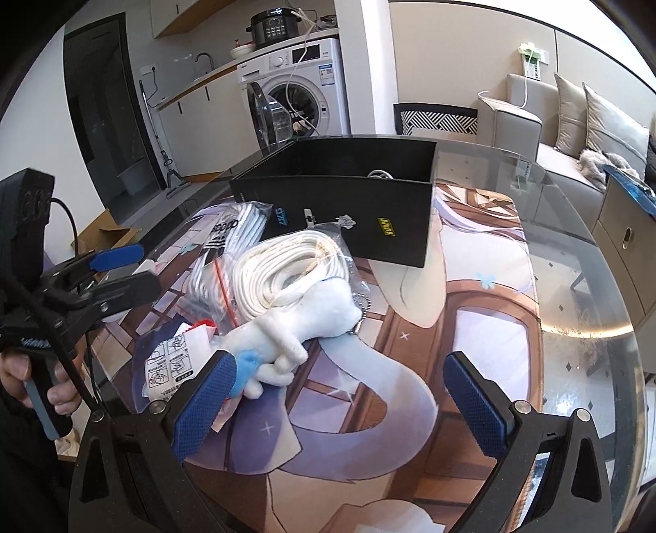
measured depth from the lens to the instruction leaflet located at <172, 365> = 4.6 inches
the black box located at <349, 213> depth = 7.4 inches
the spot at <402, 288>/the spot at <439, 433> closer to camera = The spot at <439, 433>
